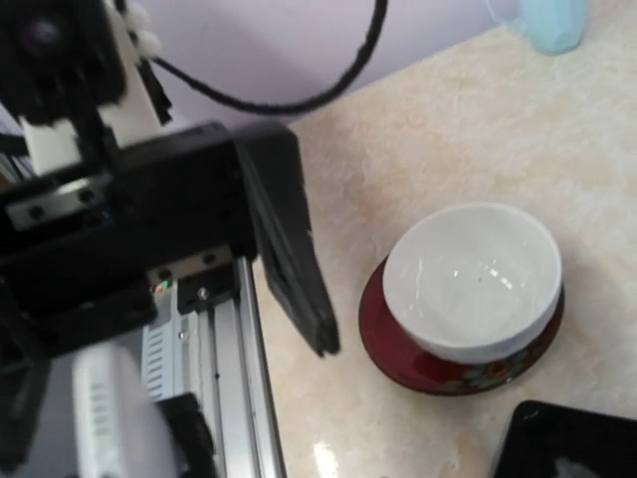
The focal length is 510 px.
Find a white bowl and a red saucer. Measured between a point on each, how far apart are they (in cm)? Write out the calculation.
White bowl: at (472, 279), depth: about 37.5 cm
Red saucer: at (412, 367), depth: about 35.7 cm
Gap in the image plane: about 7.9 cm
Depth gap = 37.5 - 35.7 = 1.8 cm
Straight-line distance = sqrt(gap in the image plane^2 + depth gap^2) = sqrt(7.9^2 + 1.8^2) = 8.1 cm
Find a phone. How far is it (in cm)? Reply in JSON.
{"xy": [551, 440], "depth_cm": 29.1}
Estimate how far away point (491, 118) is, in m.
0.530
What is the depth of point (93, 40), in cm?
13.5
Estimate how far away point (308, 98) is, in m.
0.723
